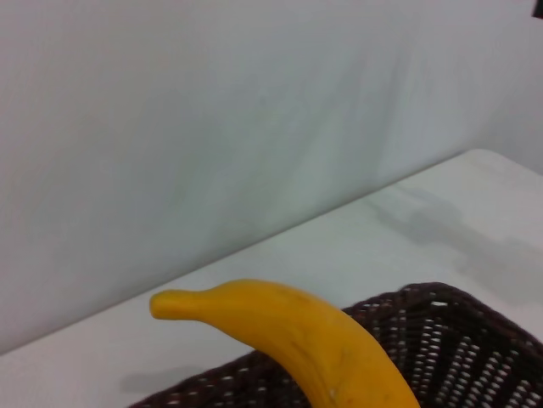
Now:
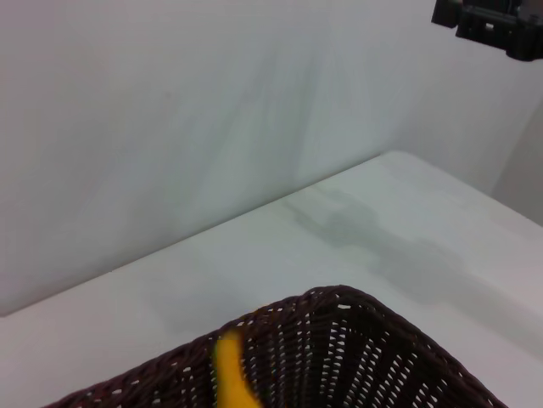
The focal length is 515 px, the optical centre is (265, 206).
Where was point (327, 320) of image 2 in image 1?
[421, 317]
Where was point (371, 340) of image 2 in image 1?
[467, 337]
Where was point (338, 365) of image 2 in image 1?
[433, 361]
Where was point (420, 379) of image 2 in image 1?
[519, 375]
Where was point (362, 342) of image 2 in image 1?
[457, 338]
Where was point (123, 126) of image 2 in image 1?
[220, 131]
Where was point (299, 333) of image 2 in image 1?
[394, 329]
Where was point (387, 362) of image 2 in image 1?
[482, 359]
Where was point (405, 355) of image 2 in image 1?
[504, 352]
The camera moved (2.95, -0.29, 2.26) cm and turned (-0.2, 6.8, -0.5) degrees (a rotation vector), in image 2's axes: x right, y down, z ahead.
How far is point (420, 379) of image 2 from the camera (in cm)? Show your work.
In image 1: (519, 375)
Lens distortion: small
Without the rotation = (519, 375) rotated by (0.2, -6.8, 0.5) degrees = (445, 367)
Disparity in x = 445 - 420 = 25 px
Pixels from centre = 445 - 265 = 180 px
Depth = (focal length × move right - pixels from centre × move ahead) / disparity = (515 × 2.95 - 180 × 2.26) / 25 = (1519.25 - 406.8) / 25 = 1112.45 / 25 = 44.5 cm
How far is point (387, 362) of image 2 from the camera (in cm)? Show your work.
In image 1: (482, 359)
Lens distortion: small
Without the rotation = (482, 359) rotated by (0.2, -6.8, 0.5) degrees = (412, 352)
Disparity in x = 412 - 387 = 25 px
Pixels from centre = 412 - 265 = 147 px
Depth = (focal length × move right - pixels from centre × move ahead) / disparity = (515 × 2.95 - 147 × 2.26) / 25 = (1519.25 - 332.22) / 25 = 1187.03 / 25 = 47.5 cm
